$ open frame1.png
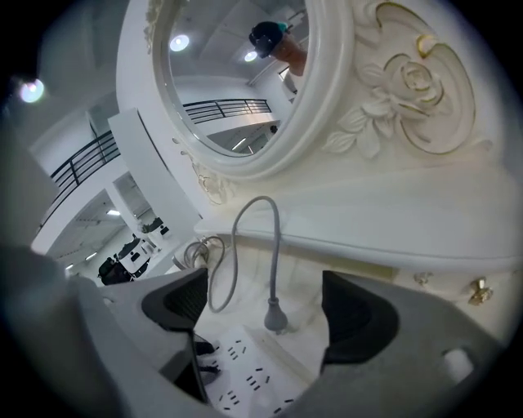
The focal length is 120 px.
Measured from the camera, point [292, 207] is 19.3 centimeters away.
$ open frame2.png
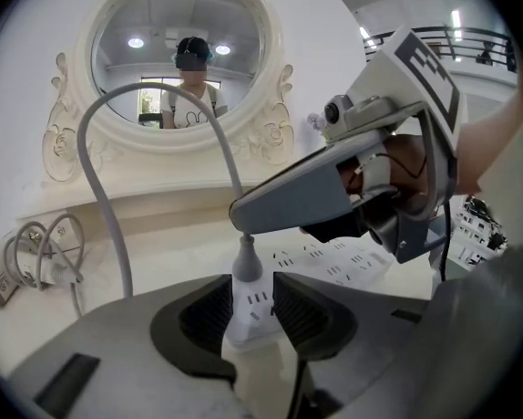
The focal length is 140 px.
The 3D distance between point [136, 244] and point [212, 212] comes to 17.0 centimeters.
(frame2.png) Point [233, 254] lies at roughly 19.0 centimeters from the camera.
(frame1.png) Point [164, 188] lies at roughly 76.7 centimeters from the camera.
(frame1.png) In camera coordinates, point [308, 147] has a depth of 16.1 centimeters.
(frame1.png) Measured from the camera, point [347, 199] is 13.8 centimeters away.
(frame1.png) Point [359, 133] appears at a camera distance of 11.5 centimeters.
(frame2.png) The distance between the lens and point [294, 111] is 37.2 centimeters.
